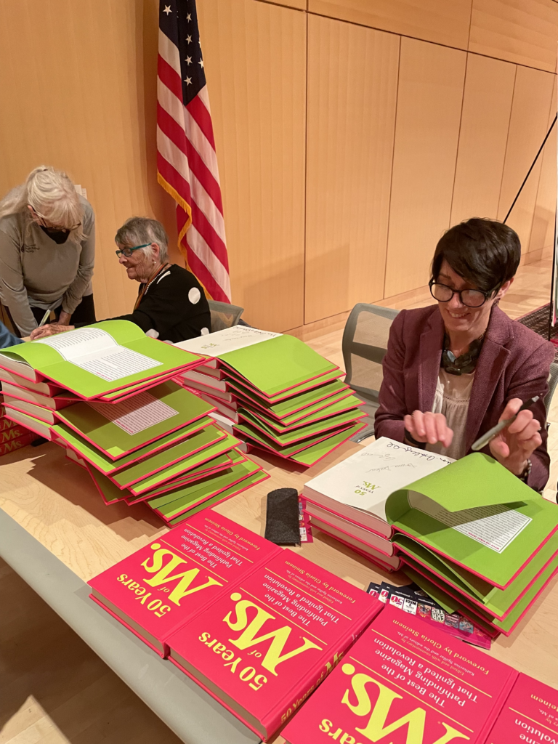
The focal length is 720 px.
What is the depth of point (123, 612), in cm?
105.5
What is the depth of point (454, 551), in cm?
105.7
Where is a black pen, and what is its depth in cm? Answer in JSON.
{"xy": [500, 426], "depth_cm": 126.3}
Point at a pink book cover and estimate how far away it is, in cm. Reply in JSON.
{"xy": [272, 639], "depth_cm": 99.4}
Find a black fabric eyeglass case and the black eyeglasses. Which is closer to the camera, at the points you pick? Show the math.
Black fabric eyeglass case: at (282, 517), depth ≈ 125.9 cm
Black eyeglasses: at (463, 295), depth ≈ 145.8 cm
Compare the depths: 125.9 < 145.8
Closer: black fabric eyeglass case
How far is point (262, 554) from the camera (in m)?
1.141
